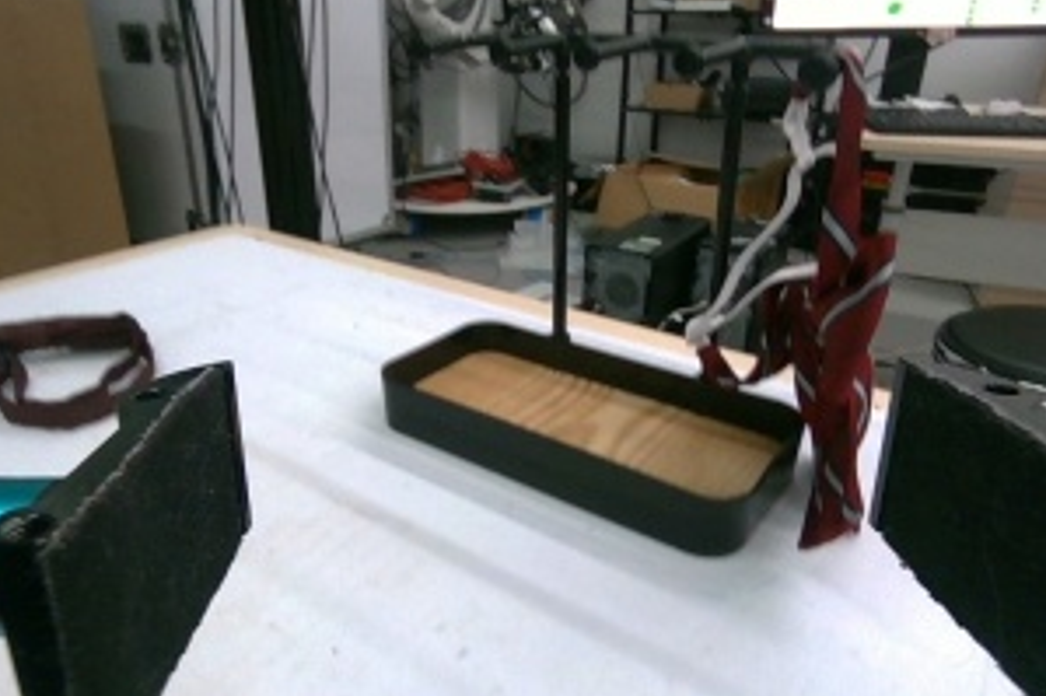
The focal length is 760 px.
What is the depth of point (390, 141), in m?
2.64
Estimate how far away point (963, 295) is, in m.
2.26
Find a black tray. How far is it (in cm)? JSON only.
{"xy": [694, 519], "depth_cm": 30.3}
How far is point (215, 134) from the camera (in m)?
1.33
